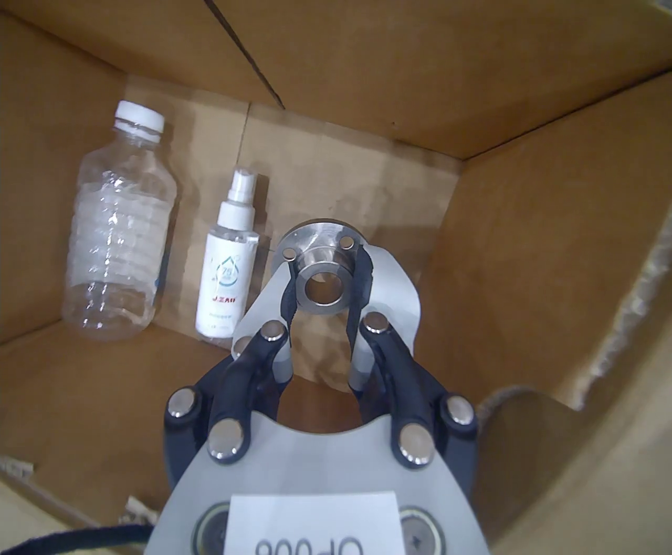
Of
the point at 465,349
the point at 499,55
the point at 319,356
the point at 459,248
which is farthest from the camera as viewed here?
the point at 319,356

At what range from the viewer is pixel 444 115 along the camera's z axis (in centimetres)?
12.3

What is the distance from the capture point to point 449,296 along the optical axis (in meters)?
0.151

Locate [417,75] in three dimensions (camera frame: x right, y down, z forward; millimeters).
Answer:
(37, -77, 97)

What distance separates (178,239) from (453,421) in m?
0.238

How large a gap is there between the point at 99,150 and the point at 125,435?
0.203m

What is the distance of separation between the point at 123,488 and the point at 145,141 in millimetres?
219

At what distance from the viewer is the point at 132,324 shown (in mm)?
211

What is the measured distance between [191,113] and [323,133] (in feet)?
0.353

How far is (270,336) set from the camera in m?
0.084

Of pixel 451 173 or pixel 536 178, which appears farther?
pixel 451 173

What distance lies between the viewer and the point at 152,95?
0.642 feet

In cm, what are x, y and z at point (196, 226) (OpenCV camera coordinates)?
(-11.3, -3.5, 21.7)

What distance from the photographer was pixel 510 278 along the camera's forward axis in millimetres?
105

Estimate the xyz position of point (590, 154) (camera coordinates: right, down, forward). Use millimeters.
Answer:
(91, -38, 78)

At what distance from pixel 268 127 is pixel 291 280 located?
138 mm

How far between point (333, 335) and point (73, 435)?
182mm

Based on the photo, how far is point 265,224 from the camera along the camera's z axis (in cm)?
20.8

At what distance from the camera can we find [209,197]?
0.688ft

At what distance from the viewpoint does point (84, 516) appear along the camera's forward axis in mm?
104

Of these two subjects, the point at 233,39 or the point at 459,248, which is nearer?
the point at 233,39

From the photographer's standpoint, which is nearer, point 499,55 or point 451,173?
point 499,55

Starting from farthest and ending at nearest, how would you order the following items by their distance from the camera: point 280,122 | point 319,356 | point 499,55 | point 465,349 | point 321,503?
point 319,356, point 280,122, point 465,349, point 499,55, point 321,503
